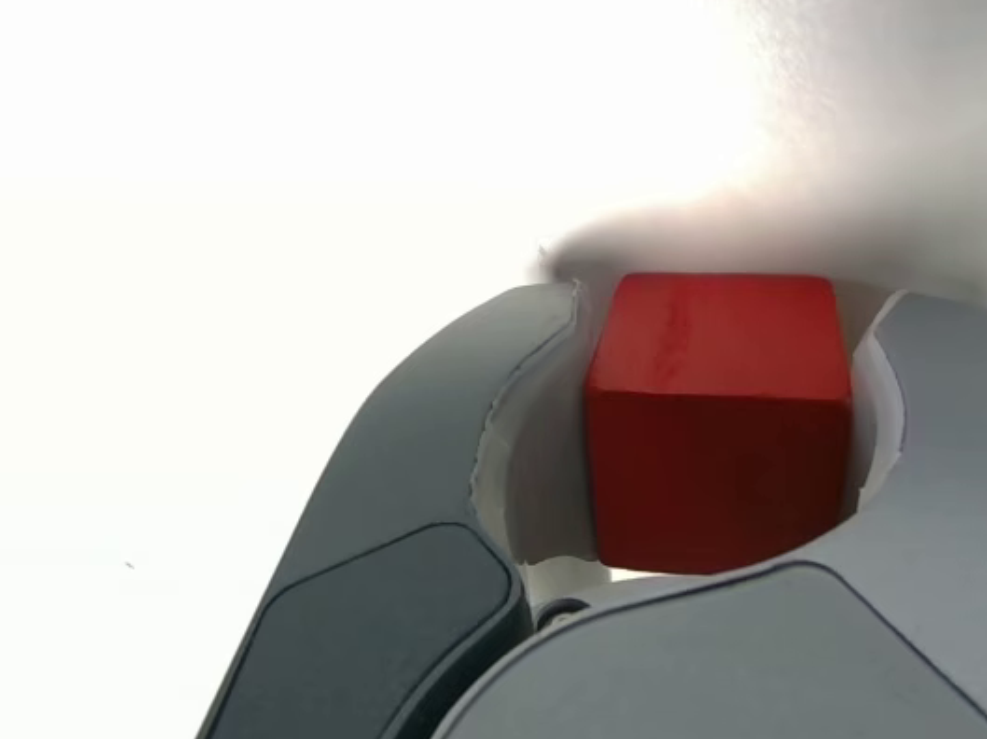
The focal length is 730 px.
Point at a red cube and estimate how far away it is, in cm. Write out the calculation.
Position in the image: (719, 374)
Endpoints: (586, 423), (849, 423)
Size in the image = 849 − 586 = 263 px
Actual size ≈ 3.8 cm
Depth = focal length × actual size / size in the image = 730 × 3.8 / 263 = 10.5 cm
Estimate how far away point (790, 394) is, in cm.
10.3
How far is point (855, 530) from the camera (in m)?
0.065
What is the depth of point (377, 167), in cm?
13.8
